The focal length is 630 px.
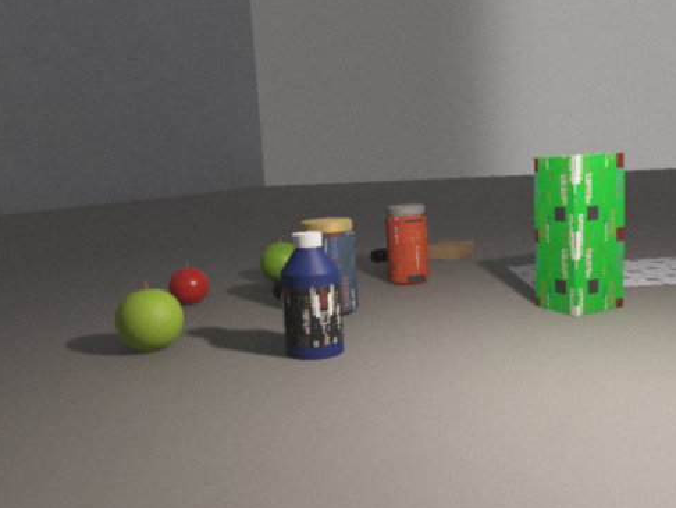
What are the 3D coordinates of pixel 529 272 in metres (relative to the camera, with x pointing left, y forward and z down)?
(-0.322, 1.055, 0.031)

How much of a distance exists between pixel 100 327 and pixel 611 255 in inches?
26.53

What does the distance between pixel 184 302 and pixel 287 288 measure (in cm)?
35.2

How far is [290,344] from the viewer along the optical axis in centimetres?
66.7

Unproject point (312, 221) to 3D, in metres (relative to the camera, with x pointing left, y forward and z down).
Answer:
(0.034, 0.836, -0.042)

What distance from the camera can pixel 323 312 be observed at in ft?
2.139

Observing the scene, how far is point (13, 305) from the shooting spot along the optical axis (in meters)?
1.059

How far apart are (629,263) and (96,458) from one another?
92.0cm

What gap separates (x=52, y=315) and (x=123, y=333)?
0.319 m

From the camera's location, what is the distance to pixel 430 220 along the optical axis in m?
2.009

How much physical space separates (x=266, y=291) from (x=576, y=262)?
49.8 cm

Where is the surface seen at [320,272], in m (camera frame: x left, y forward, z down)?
(0.018, 0.647, 0.019)

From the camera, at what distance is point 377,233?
69.23 inches

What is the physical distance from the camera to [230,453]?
0.456 m

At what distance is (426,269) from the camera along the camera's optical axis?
1016mm

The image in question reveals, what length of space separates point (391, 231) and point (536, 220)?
0.862 feet

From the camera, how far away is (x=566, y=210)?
0.752 meters

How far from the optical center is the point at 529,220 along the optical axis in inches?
72.01
